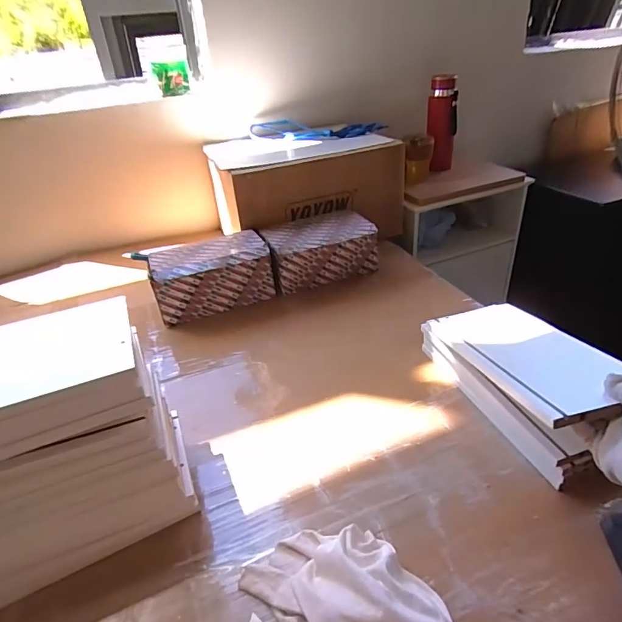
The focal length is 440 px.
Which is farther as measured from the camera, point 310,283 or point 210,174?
point 210,174

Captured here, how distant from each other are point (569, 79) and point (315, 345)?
1512 millimetres

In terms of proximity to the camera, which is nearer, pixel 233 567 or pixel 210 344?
pixel 233 567

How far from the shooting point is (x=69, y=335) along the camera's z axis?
44.2 cm

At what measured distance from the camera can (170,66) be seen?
1.10 m

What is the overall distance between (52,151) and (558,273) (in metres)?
1.82

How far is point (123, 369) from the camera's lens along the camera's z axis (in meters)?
0.39

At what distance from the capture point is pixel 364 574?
0.40 m

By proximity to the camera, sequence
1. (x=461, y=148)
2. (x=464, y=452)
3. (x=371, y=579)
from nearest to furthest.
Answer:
(x=371, y=579) → (x=464, y=452) → (x=461, y=148)

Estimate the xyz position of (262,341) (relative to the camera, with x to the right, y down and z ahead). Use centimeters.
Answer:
(-9.9, 6.2, 90.4)

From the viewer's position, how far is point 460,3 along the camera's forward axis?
4.886 ft

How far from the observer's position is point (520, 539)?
480 mm

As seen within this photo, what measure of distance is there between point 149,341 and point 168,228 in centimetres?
54.4

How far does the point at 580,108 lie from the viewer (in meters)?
1.70

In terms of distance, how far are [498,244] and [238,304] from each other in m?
0.93

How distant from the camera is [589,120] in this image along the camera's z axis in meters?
1.72

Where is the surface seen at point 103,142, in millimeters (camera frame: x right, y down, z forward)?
(-545, -442, 1160)

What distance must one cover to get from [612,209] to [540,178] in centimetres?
32.6

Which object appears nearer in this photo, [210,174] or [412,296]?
[412,296]

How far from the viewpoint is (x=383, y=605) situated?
381 millimetres

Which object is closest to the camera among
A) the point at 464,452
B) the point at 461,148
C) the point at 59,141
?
the point at 464,452

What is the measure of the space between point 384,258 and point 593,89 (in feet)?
4.17

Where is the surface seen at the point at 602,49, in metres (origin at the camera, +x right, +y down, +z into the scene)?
(1.043, -0.934, 1.580)
